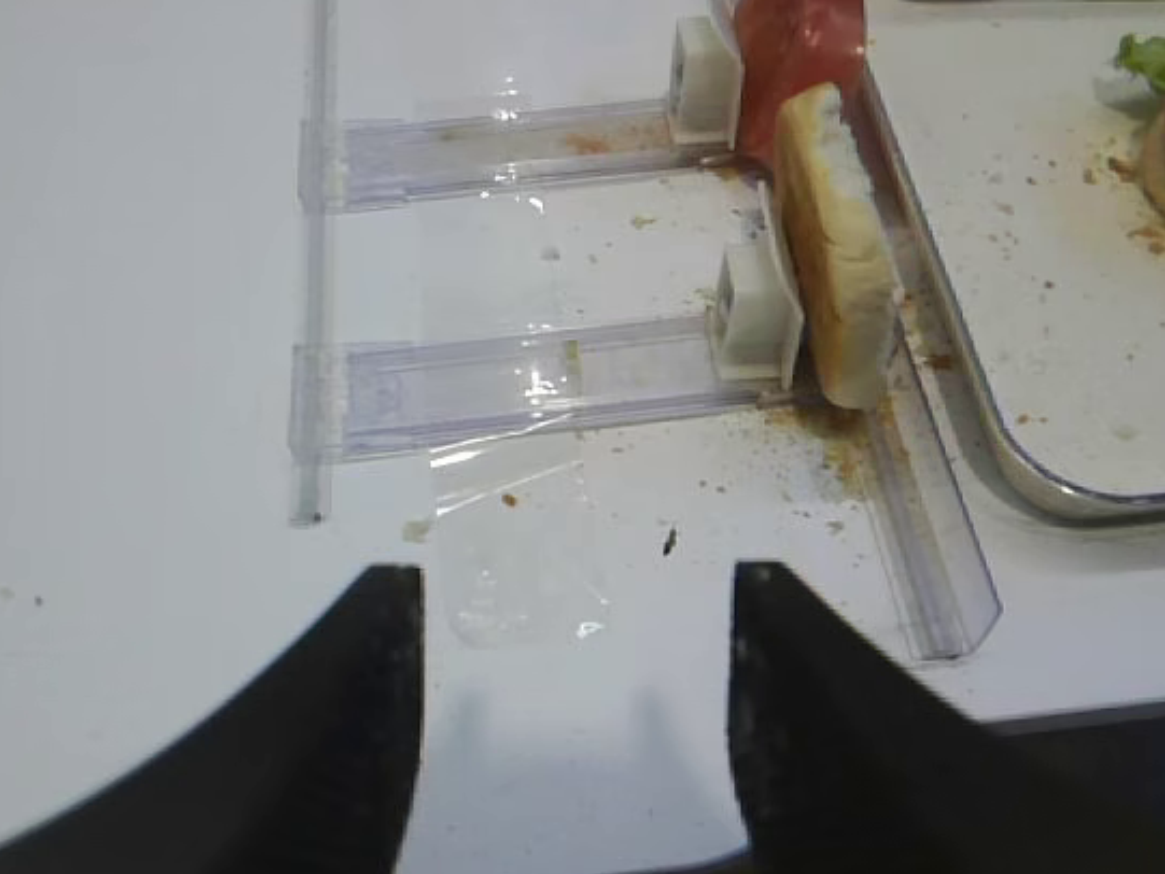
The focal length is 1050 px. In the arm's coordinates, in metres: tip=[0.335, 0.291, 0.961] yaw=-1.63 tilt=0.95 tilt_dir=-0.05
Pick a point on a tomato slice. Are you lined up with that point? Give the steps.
Tomato slice: pixel (806, 22)
Spot straight below the gripper: (574, 868)
Offset right in the picture ≈ 0.075 m
Offset up in the picture ≈ 0.234 m
Picture right, in the arm's axes = (cos(yaw), sin(yaw)) = (cos(-1.63), sin(-1.63)) = (-0.059, -0.998)
Picture up, in the arm's axes = (-sin(yaw), cos(yaw)) = (0.998, -0.059)
Move = offset right · picture right + offset up · picture up = 0.075 · (-0.059, -0.998) + 0.234 · (0.998, -0.059) = (0.229, -0.089) m
New position = tip + move = (0.335, 0.291) + (0.229, -0.089) = (0.564, 0.202) m
Length of the move = √(0.229² + (-0.089)²) = 0.246 m
Lined up (within 0.02 m)? 0.246 ≥ 0.02, so no
